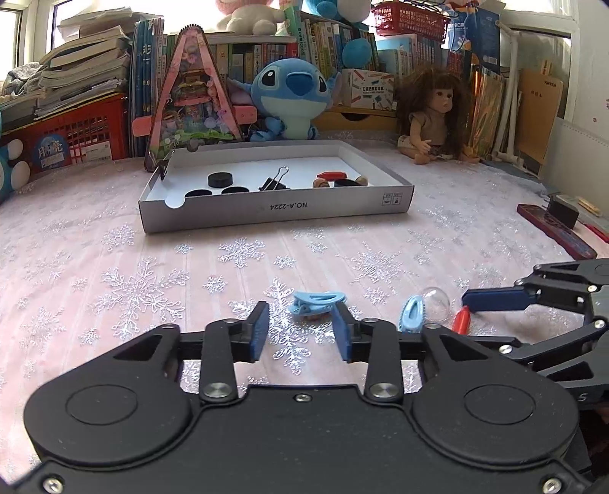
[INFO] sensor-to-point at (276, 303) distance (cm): 19.4
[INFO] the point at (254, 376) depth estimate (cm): 14.3
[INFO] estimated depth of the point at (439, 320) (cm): 18.4
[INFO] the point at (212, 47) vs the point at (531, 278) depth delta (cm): 30.8
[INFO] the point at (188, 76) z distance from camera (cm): 39.0
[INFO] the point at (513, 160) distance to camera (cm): 67.7
